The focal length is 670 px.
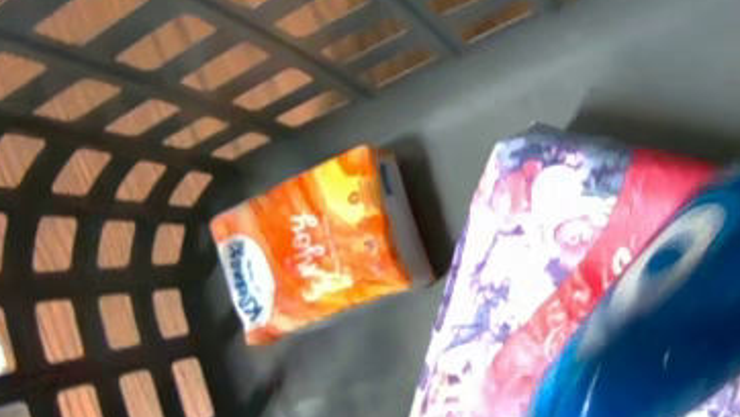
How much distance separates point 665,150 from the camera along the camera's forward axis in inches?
8.40

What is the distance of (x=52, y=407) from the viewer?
22.4cm

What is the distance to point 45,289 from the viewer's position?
0.23m

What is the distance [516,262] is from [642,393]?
0.06 metres

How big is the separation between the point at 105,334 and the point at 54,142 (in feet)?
0.24

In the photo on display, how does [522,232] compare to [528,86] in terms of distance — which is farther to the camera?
[528,86]

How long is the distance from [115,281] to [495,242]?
14.9 cm

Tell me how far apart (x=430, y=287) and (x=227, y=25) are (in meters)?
0.12

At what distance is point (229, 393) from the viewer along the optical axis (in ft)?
0.92

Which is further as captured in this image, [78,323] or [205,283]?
[205,283]

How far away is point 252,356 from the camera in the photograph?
0.930 ft

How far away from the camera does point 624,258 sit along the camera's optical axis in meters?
0.17

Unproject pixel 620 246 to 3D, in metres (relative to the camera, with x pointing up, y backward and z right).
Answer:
(-0.010, -0.166, 0.065)

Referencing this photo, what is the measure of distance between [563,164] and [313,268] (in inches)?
3.90

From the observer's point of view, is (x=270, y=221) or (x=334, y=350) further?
(x=334, y=350)

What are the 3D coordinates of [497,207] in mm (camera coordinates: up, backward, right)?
(0, -184, 36)

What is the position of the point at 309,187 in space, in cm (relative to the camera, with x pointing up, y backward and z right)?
(0.7, -24.3, -2.0)

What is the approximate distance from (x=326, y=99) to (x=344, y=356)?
0.331 ft

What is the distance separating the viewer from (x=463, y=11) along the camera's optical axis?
20.9 cm

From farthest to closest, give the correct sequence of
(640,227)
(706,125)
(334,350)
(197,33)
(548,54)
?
(334,350)
(548,54)
(706,125)
(197,33)
(640,227)

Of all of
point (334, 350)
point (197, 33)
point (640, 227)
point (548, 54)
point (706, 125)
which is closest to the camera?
point (640, 227)

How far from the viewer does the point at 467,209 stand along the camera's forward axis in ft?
0.80

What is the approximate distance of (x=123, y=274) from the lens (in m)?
0.26
